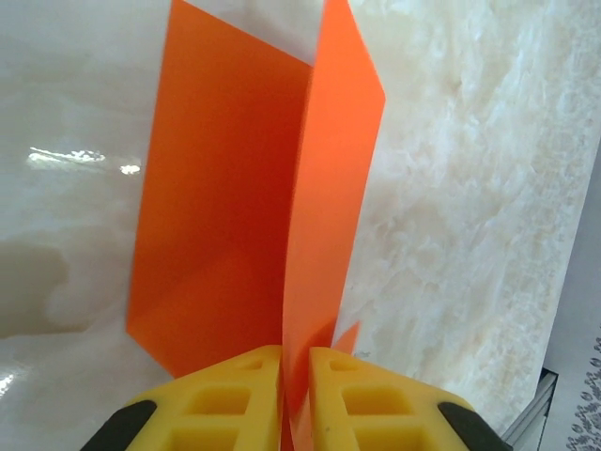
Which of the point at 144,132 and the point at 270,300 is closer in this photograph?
the point at 144,132

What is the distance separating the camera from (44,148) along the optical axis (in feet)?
0.28

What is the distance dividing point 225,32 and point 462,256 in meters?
0.21

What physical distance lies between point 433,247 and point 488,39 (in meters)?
0.12

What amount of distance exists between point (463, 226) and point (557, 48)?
0.17 meters

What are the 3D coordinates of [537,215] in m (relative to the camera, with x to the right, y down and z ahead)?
(0.231, -0.012, 0.347)

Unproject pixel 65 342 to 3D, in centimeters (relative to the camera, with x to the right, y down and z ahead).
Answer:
(-6.2, 3.1, 9.9)

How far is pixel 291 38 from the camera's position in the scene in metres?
0.12

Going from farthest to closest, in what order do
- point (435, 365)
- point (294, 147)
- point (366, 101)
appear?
1. point (435, 365)
2. point (366, 101)
3. point (294, 147)

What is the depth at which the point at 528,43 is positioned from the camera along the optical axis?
249 mm

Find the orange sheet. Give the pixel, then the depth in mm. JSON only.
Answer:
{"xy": [221, 207], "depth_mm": 117}

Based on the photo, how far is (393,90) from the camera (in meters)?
0.17

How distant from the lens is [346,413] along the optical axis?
0.197 ft

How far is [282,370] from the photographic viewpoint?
0.264 feet

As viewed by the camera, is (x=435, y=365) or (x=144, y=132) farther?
(x=435, y=365)

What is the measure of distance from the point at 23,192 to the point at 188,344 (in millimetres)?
65

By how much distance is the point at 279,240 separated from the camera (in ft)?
0.44

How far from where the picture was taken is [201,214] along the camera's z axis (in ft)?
0.37
